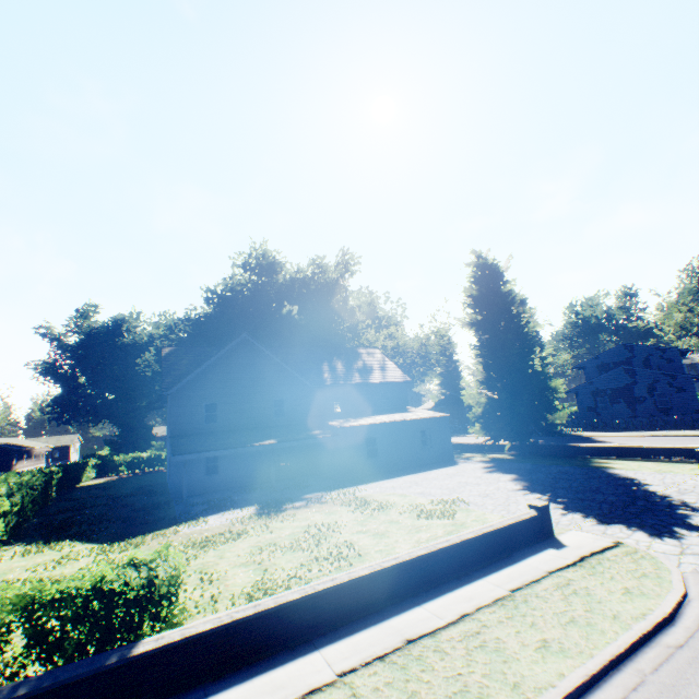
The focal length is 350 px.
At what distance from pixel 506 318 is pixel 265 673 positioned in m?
24.2

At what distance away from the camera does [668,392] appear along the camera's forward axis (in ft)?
117

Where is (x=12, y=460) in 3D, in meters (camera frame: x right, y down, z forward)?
(-52.75, 17.36, 54.72)

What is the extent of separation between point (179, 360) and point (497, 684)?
27.8 m

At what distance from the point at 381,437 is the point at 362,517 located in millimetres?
11498

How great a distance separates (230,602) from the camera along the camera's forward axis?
8.20m

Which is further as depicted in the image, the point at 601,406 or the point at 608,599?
the point at 601,406

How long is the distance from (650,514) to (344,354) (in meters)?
27.2

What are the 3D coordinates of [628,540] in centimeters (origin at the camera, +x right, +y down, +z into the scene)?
(740, 506, 927)

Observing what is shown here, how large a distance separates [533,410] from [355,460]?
494 inches

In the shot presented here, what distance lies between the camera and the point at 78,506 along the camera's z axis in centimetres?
2306

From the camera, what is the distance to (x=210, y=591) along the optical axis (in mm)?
8750

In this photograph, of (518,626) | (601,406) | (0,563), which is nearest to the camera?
(518,626)

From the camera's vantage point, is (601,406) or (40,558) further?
(601,406)

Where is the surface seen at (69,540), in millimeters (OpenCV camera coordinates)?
(-12099, 8231, 15094)

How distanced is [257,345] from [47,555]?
16.8 metres

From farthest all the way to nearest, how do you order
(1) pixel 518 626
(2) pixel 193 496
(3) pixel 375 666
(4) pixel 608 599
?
(2) pixel 193 496, (4) pixel 608 599, (1) pixel 518 626, (3) pixel 375 666

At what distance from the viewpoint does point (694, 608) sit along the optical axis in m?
6.25

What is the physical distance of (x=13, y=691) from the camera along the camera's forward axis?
4676mm

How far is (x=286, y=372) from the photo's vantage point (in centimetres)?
2838

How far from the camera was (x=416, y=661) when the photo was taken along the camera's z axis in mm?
5492

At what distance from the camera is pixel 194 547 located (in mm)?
12266

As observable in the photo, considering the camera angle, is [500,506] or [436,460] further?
[436,460]
